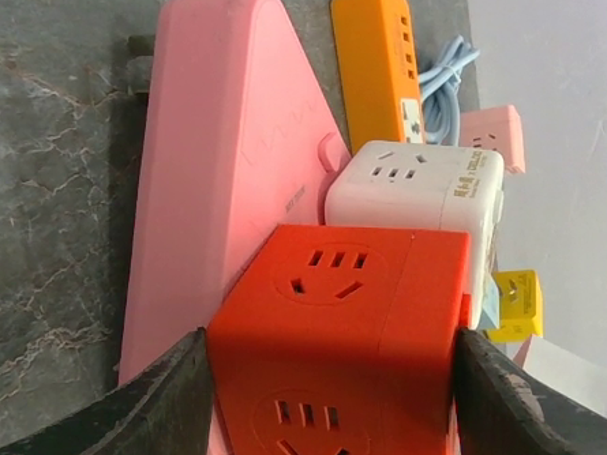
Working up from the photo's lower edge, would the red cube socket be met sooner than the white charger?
yes
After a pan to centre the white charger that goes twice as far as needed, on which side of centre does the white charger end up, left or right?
left
